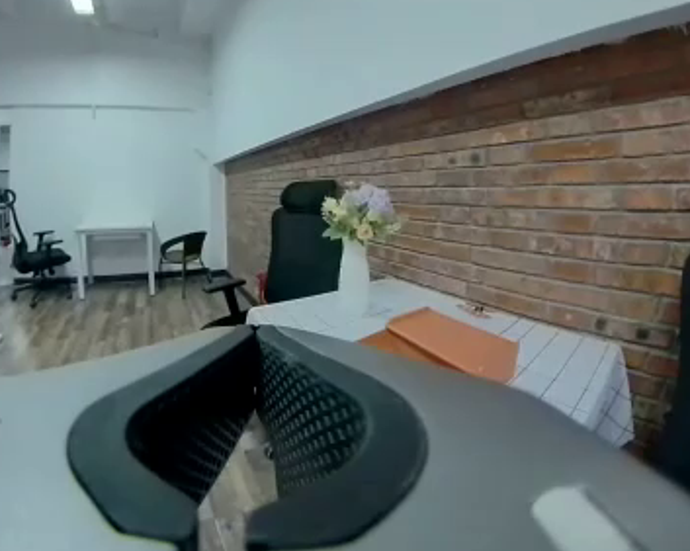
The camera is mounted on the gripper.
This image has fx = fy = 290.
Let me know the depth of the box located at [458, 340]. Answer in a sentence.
From the look of it, the box located at [458, 340] is 0.63 m from the camera.
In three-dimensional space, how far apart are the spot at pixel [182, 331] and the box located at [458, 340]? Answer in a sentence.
The spot at pixel [182, 331] and the box located at [458, 340] are 2.11 m apart.
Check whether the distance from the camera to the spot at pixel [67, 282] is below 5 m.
yes
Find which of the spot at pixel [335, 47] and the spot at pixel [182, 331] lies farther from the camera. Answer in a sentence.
Of the spot at pixel [335, 47] and the spot at pixel [182, 331], the one with the larger depth is the spot at pixel [182, 331].
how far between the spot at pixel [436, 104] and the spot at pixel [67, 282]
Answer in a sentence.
The straight-line distance between the spot at pixel [436, 104] and the spot at pixel [67, 282] is 3.83 m.
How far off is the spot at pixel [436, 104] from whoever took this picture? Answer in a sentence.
In this image, the depth of the spot at pixel [436, 104] is roughly 0.91 m.
